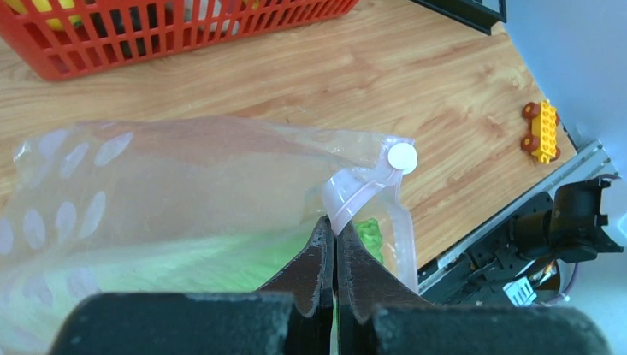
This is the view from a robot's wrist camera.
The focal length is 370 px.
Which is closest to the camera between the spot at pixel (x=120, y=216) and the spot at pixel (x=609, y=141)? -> the spot at pixel (x=120, y=216)
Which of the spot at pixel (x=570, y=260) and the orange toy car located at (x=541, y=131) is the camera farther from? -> the orange toy car located at (x=541, y=131)
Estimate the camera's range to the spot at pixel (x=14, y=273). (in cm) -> 31.3 cm
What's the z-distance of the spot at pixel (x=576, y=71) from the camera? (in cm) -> 64.4 cm
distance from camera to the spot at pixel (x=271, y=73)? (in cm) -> 47.0 cm
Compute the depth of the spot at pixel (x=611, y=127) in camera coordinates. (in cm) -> 63.3 cm
